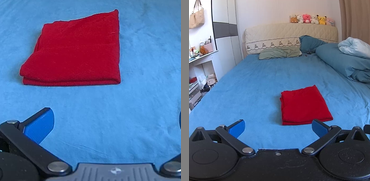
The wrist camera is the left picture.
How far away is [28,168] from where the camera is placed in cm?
6.2

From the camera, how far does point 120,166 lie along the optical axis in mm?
63

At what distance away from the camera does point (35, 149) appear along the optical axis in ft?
0.24

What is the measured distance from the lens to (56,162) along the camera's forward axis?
0.07 m

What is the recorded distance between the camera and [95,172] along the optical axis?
0.06m

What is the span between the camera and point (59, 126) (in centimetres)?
37.1

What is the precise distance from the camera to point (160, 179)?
0.05 meters

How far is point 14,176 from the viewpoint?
5.7 centimetres

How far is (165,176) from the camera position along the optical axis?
0.06 meters
